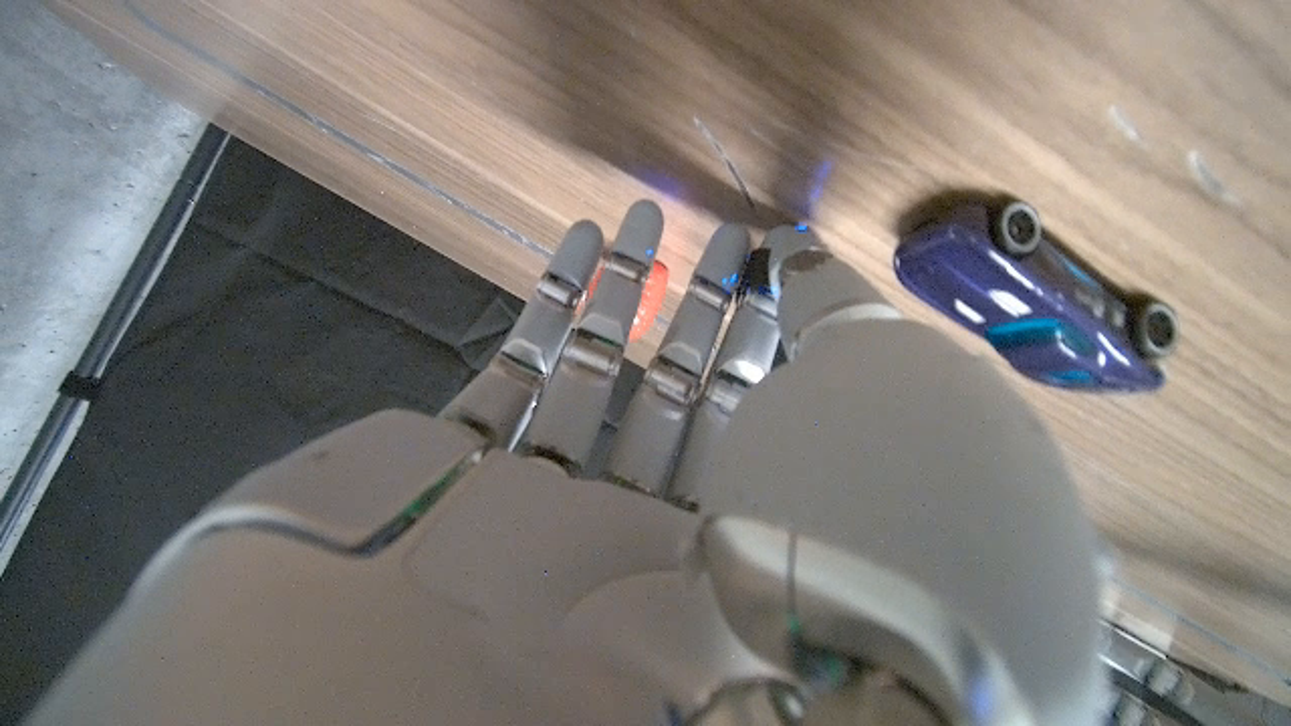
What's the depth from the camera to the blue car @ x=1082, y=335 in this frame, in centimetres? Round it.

In this image, the depth of the blue car @ x=1082, y=335 is roughly 10 centimetres.

